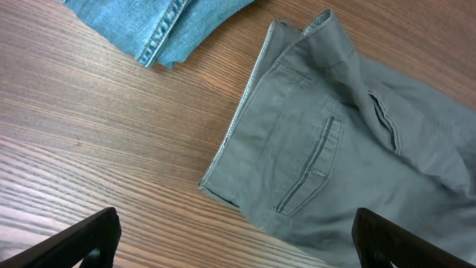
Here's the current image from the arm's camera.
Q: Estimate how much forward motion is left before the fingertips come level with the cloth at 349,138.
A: Roughly 19.6 cm.
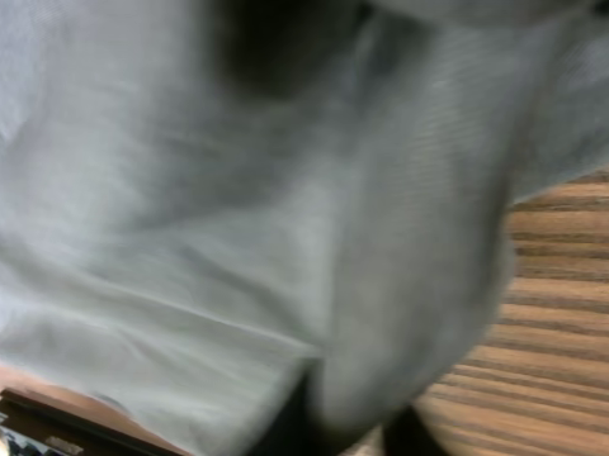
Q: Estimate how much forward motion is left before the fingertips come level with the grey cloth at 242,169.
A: Roughly 2.6 cm.
